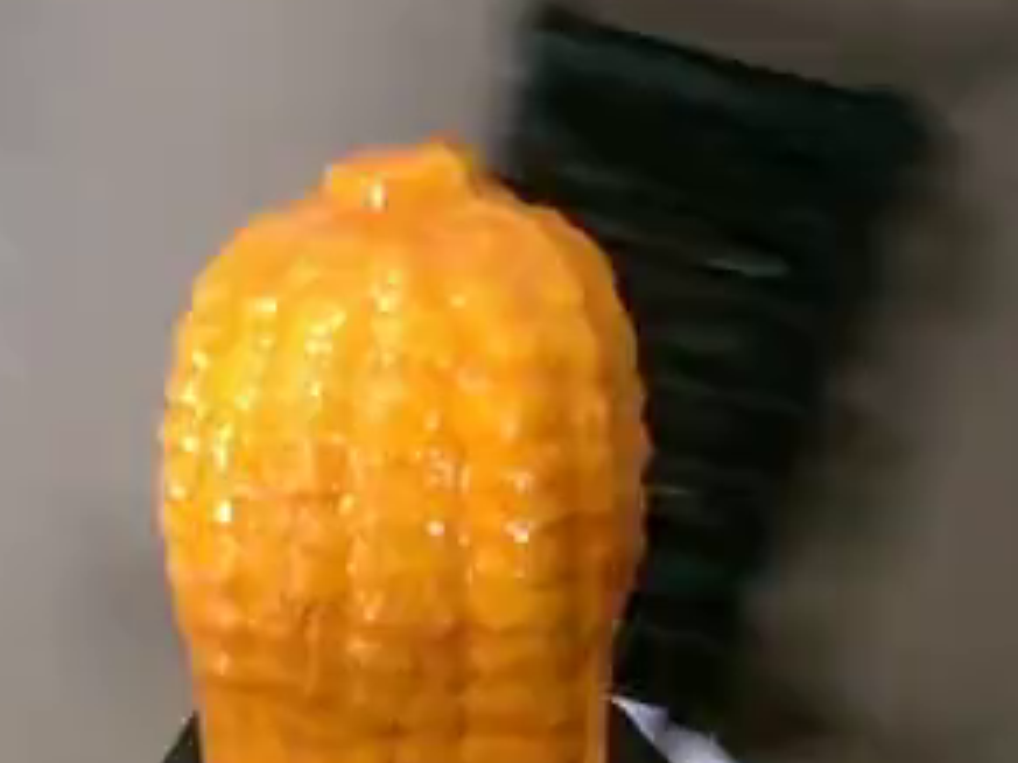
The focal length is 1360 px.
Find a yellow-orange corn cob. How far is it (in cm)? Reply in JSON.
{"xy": [404, 397], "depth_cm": 10.8}
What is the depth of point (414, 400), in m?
0.11
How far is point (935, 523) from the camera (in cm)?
45.3
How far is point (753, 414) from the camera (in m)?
0.41
